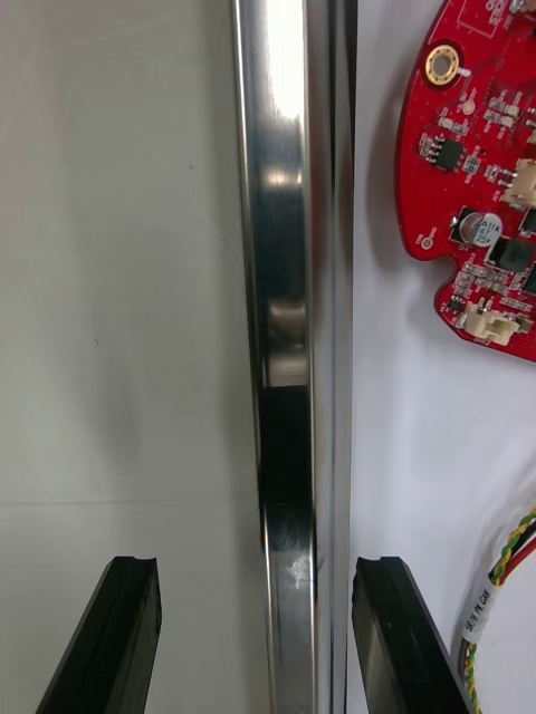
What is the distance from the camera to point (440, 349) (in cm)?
10.7

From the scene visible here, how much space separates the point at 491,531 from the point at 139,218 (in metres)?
0.126

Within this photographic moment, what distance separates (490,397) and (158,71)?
10.8 cm

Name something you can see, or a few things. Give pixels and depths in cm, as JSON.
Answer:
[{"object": "board", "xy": [487, 167], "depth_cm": 8.3}]

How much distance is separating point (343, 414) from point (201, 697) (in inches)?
4.96

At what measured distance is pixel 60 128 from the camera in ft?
0.320

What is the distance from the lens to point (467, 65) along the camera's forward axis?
0.077 metres

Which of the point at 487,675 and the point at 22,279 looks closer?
the point at 22,279

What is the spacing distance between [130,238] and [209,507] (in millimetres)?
78

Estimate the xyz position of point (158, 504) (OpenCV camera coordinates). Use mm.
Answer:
(-30, 44, 130)

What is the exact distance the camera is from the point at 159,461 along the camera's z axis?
125 millimetres

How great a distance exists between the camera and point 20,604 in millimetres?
146

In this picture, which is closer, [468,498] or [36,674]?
[468,498]

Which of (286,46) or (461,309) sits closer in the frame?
(286,46)

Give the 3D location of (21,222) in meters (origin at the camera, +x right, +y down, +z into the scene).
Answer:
(-0.056, -0.032, 0.104)

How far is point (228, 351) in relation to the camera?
11.3 cm

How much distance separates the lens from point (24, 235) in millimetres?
105

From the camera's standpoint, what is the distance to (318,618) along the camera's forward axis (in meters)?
0.099
